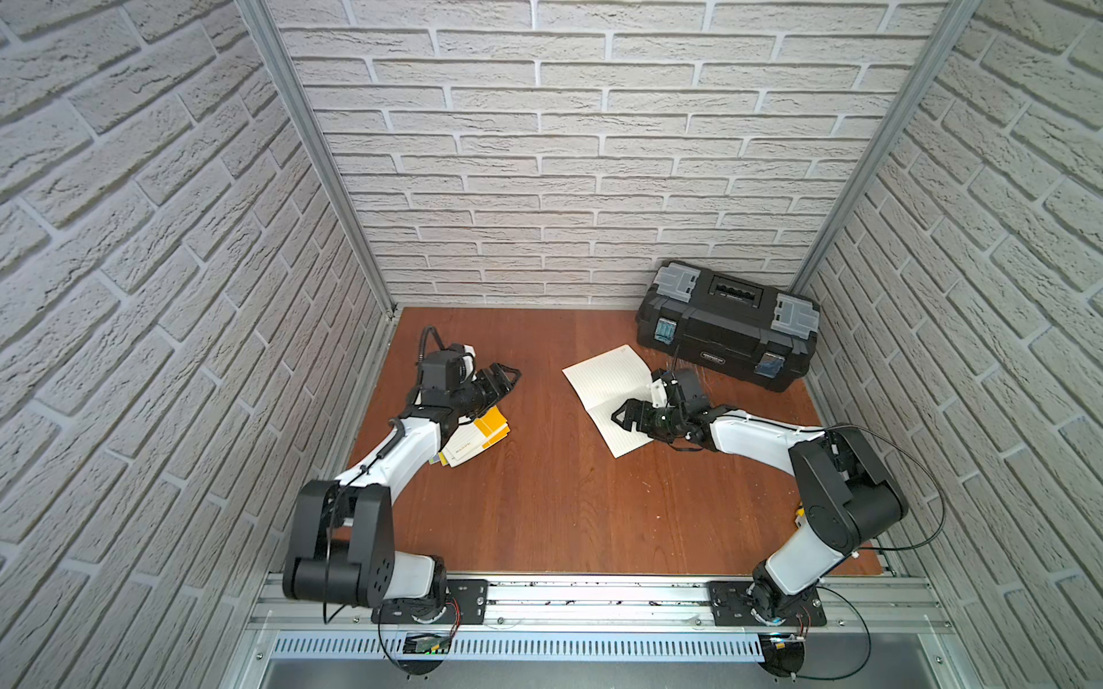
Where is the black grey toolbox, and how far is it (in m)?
(766, 335), 0.944 m
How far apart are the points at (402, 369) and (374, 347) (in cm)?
16.6
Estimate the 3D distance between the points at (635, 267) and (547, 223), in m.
0.280
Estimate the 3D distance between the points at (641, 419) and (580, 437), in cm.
19.0
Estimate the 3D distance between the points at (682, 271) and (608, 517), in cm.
62.3
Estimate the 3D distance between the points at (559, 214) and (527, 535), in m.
0.744
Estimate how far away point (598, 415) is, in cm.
99.6
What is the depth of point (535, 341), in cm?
115.3
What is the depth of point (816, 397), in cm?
110.4
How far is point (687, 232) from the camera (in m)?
1.084
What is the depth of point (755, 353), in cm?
96.2
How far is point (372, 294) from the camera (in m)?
1.184
